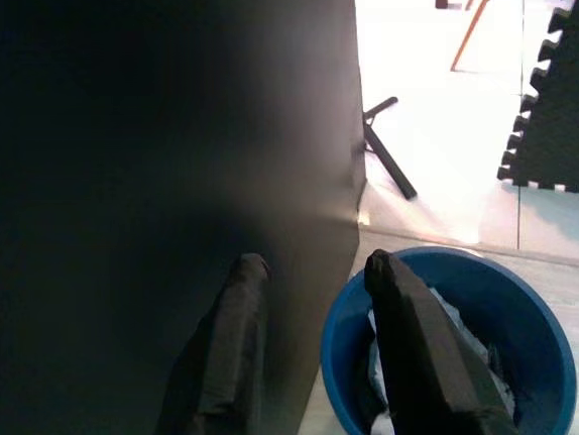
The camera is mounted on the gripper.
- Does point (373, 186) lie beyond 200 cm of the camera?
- no
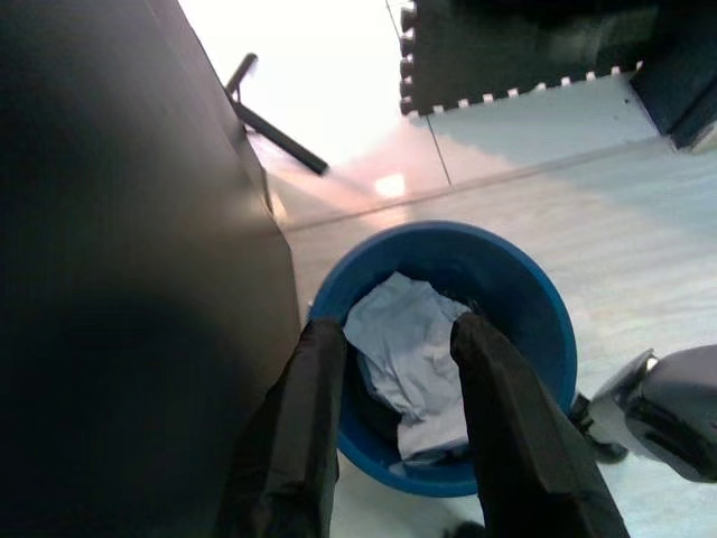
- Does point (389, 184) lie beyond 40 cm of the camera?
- yes
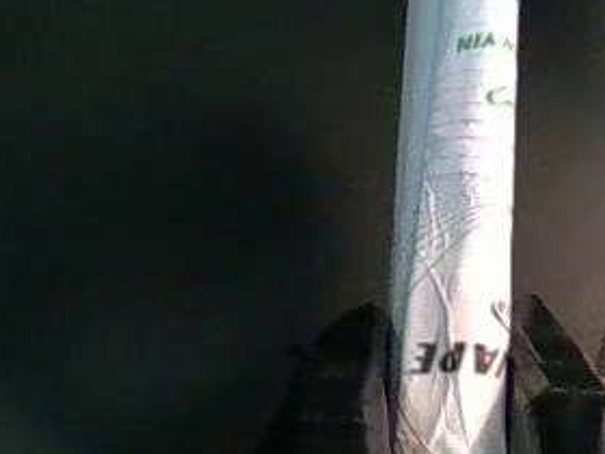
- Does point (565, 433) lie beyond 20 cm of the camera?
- no
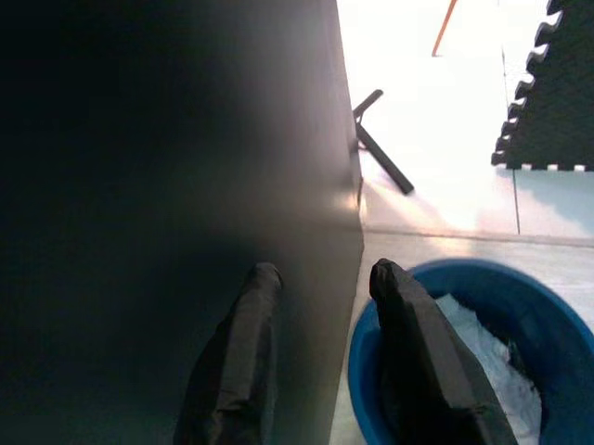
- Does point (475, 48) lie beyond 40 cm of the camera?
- yes
